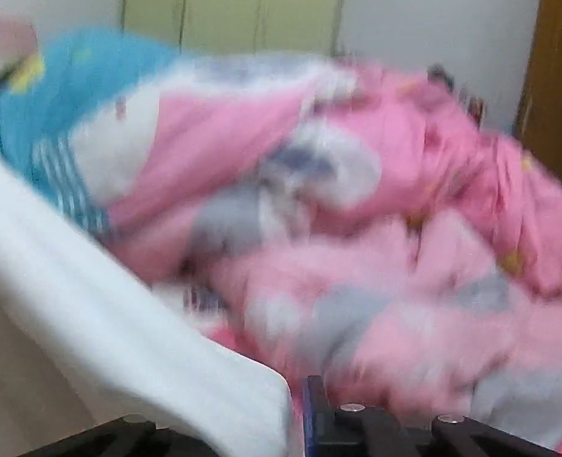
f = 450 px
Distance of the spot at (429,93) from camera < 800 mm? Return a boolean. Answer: False
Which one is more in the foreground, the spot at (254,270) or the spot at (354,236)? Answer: That's the spot at (254,270).
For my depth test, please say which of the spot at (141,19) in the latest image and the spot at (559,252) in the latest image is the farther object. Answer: The spot at (141,19) in the latest image is further away.
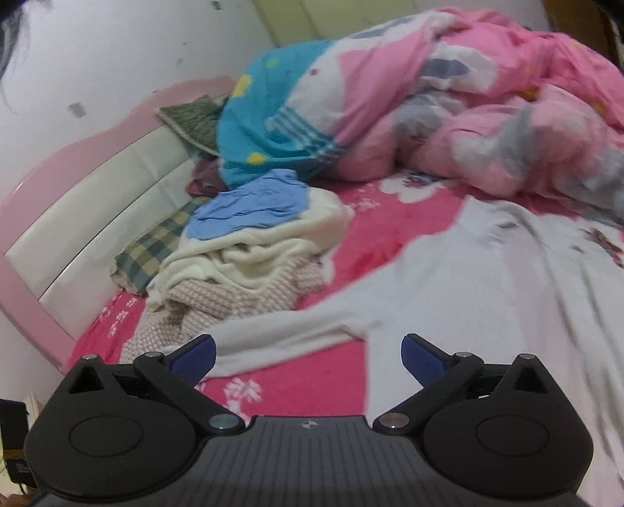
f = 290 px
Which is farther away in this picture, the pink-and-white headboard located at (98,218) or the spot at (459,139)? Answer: The pink-and-white headboard located at (98,218) is further.
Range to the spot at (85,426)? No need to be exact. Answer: The depth is 43 mm.
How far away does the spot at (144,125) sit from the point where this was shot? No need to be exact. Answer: The camera is 943 mm from the spot at (144,125).
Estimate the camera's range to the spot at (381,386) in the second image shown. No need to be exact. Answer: Close to 315 mm.
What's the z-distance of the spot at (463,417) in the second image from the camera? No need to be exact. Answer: 53 mm, roughly.
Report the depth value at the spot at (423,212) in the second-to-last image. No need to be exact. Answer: 910 mm from the camera.
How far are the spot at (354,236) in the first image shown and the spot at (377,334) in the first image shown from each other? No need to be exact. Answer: Approximately 401 mm.
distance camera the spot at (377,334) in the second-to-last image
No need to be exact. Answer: Maybe 502 mm.
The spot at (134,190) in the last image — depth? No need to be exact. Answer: It's 888 mm away.
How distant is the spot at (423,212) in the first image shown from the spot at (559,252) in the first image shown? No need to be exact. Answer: The distance is about 316 mm.
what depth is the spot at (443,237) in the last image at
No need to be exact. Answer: The depth is 455 mm.
